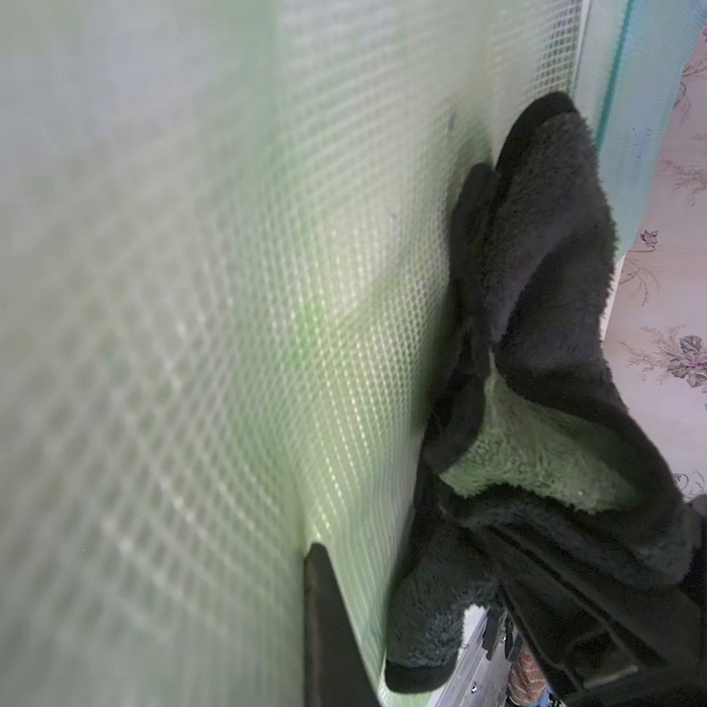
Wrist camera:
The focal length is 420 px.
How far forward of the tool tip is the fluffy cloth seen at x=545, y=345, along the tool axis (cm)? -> 6.5 cm.
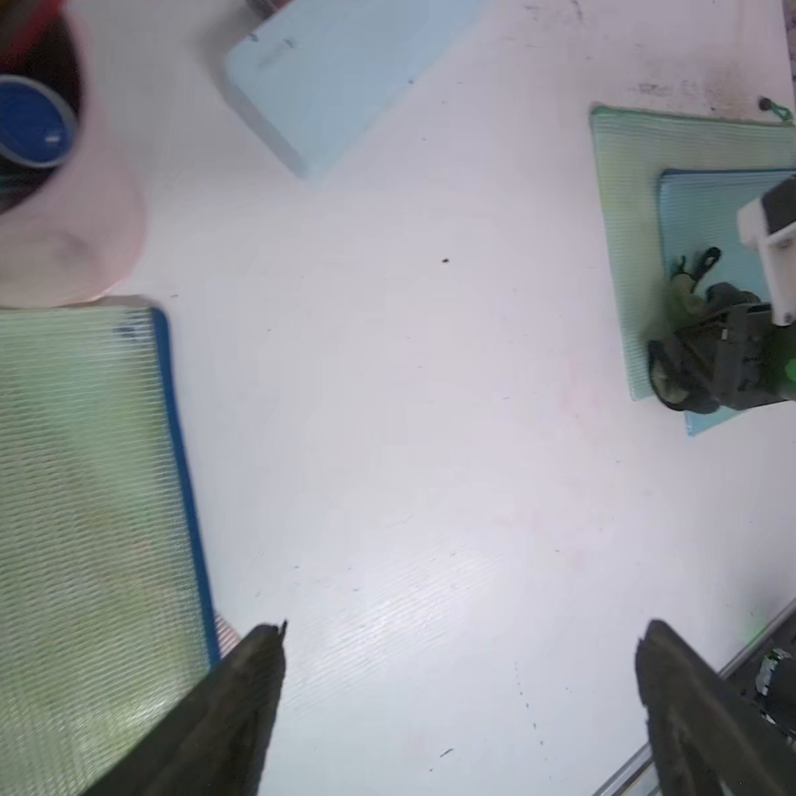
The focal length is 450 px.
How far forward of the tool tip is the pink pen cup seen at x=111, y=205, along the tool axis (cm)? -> 11.7 cm.
